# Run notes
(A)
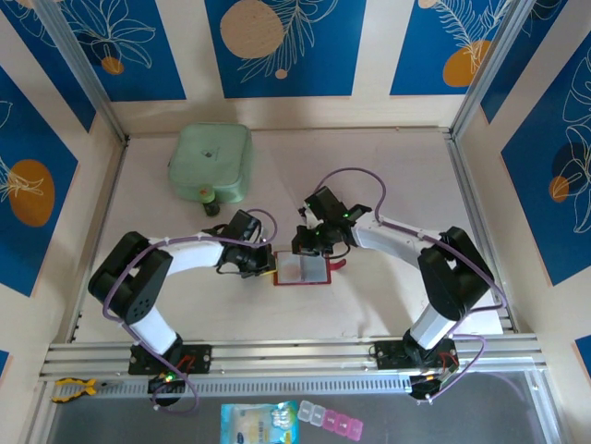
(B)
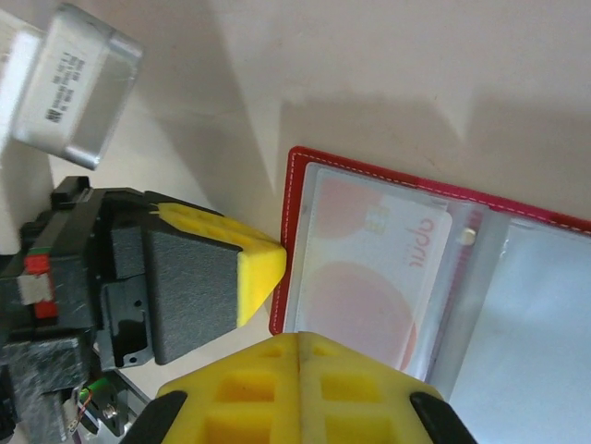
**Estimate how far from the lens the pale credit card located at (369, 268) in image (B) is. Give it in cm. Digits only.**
14.6

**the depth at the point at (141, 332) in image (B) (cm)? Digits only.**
14.2

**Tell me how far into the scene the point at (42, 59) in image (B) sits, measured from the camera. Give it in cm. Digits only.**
10.5

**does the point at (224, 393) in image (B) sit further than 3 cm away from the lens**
yes

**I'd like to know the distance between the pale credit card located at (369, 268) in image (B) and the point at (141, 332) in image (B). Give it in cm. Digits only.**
9.4

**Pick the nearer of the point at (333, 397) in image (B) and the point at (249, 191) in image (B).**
point at (333, 397) in image (B)

